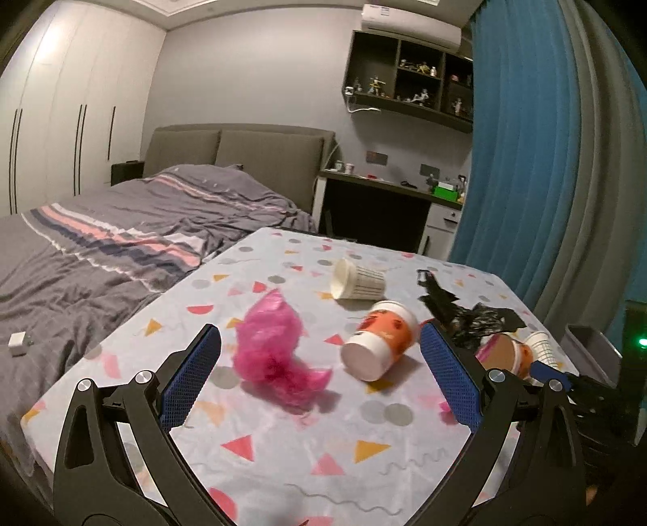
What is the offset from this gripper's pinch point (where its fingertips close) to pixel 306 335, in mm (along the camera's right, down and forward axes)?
(-18, 65, 183)

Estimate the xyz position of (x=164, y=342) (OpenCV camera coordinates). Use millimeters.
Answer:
(-186, 100, 239)

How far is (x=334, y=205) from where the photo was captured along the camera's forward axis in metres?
1.785

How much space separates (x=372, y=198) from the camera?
1.658 meters

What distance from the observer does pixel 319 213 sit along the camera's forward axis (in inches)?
59.88

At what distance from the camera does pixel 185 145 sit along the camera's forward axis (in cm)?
181.1

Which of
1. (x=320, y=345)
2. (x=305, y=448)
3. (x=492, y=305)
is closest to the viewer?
(x=305, y=448)

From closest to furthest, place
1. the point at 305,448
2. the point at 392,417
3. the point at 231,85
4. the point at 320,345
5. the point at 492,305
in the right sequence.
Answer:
the point at 305,448
the point at 392,417
the point at 320,345
the point at 492,305
the point at 231,85

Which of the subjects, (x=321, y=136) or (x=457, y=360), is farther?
(x=321, y=136)

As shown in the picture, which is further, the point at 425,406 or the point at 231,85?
the point at 231,85

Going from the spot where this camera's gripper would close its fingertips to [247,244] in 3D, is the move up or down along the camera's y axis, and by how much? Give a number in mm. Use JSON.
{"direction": "up", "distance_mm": 68}

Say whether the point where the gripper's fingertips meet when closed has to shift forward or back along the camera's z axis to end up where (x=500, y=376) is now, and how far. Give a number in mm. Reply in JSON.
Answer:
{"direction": "back", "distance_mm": 70}

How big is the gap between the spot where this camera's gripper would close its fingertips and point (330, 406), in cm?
13.8

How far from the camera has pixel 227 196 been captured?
150.3 cm

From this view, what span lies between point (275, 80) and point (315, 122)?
0.558 meters

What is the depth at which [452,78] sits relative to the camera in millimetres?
1332

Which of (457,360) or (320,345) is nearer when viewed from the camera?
(457,360)

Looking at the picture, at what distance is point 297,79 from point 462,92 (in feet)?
4.454

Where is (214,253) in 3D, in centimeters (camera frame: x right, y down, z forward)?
(-36.9, -1.7, 80.2)

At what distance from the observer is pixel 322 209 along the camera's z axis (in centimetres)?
154.5

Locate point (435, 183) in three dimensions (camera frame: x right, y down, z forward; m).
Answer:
(0.900, -0.591, 1.737)

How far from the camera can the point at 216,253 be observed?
82.0cm

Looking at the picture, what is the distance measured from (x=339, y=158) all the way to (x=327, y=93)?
22.78 inches

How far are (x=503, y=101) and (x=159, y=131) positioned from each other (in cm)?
286.0

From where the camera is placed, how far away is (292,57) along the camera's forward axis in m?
1.609

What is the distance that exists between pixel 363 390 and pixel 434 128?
82.18 inches

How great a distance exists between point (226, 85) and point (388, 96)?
146.1 cm
